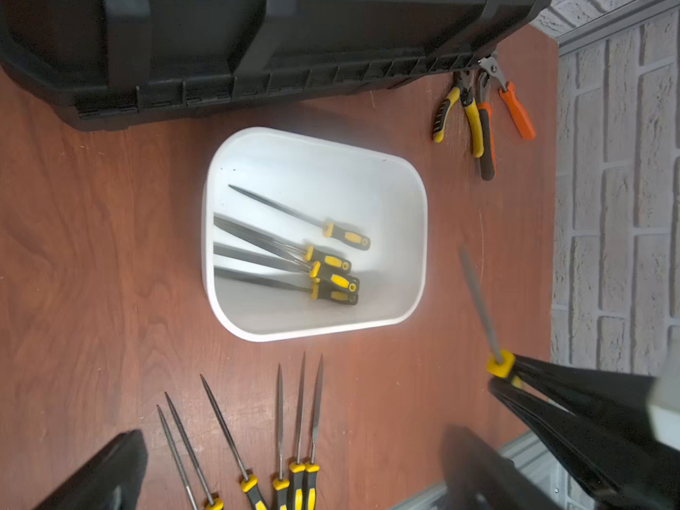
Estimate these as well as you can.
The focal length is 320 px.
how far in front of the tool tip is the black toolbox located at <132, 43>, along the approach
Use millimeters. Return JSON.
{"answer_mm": 103}
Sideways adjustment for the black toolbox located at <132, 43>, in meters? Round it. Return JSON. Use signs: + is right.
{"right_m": -0.07}
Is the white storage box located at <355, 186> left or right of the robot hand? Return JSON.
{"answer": "right"}
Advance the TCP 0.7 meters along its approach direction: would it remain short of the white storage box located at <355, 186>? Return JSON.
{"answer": false}
